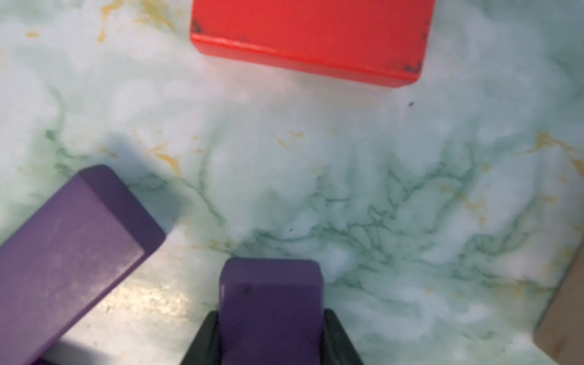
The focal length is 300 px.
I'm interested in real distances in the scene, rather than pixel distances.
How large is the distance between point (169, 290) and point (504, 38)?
131mm

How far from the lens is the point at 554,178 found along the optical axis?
107 millimetres

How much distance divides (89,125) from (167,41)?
0.116ft

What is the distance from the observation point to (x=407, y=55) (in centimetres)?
8.0

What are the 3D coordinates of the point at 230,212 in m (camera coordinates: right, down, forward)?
(-0.020, 0.009, 0.096)

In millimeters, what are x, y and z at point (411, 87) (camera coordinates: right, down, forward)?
(37, -28, 96)

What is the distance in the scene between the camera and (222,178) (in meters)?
0.09

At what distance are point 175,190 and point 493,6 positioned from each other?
11.3cm

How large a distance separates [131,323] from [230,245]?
4.3 cm

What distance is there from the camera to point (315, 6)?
0.07 m

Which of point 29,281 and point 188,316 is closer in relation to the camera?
point 29,281

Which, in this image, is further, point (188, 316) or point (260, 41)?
point (188, 316)

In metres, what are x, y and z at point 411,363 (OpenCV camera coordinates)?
(0.041, 0.058, 0.112)

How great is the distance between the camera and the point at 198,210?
0.310ft

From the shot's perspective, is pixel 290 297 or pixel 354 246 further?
pixel 354 246

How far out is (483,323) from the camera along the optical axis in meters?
0.11

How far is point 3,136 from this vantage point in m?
0.08

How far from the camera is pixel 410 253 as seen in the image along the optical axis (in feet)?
0.35

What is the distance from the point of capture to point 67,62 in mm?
83

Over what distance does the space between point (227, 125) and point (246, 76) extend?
0.051ft

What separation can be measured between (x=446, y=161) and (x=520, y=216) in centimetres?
3.1
